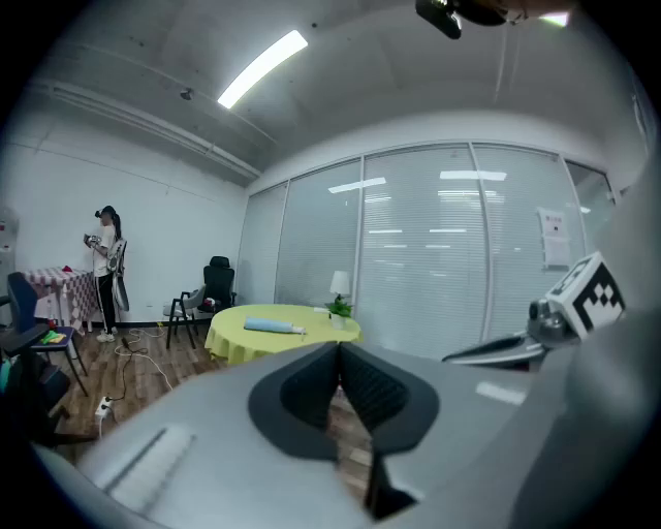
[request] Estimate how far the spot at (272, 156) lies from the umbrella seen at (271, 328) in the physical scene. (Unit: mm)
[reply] 2950
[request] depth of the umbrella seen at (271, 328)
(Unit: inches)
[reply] 30.2
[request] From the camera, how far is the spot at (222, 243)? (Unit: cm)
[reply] 240.8
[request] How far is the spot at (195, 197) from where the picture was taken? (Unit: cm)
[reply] 195.6
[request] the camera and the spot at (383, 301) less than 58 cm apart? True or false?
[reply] false
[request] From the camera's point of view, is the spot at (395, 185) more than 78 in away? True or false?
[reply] false
